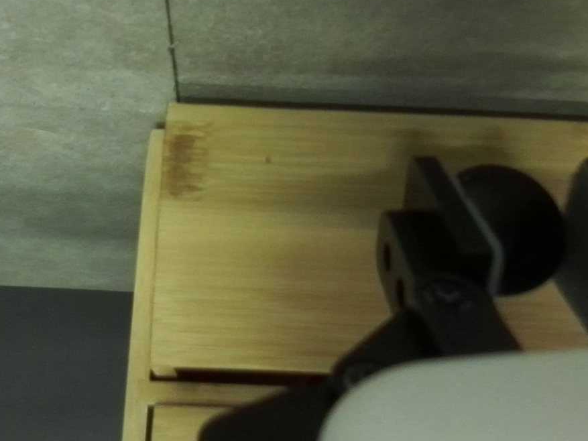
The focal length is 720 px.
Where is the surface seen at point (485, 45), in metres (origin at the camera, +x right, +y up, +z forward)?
(0.047, 0.044, 0.180)

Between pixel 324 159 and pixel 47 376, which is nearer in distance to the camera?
pixel 324 159

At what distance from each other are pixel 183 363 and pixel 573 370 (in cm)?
10.9

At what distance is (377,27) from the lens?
0.171 m

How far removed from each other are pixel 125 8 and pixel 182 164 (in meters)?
0.045

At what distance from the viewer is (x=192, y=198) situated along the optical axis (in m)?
0.186

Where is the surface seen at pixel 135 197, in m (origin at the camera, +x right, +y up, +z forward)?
(-0.067, 0.010, 0.298)

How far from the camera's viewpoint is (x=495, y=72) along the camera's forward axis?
194 mm

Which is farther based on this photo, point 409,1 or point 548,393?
point 409,1

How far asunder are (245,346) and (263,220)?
3.3 cm

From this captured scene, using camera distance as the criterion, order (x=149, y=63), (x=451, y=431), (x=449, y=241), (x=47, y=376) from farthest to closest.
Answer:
(x=47, y=376), (x=149, y=63), (x=449, y=241), (x=451, y=431)

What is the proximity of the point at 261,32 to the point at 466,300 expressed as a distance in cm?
9.0

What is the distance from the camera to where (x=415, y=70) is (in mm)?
192

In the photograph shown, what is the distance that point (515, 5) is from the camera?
164 millimetres

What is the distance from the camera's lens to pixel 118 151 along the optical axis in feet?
0.812

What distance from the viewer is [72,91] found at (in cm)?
20.1

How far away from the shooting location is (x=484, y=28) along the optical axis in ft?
0.568

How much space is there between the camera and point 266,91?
0.203 m

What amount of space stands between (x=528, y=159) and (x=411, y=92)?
0.037 m

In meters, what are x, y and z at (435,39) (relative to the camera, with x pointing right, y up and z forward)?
(0.034, 0.045, 0.177)

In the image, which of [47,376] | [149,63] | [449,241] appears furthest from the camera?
[47,376]

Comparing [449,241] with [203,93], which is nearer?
[449,241]

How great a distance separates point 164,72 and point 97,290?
0.354 m
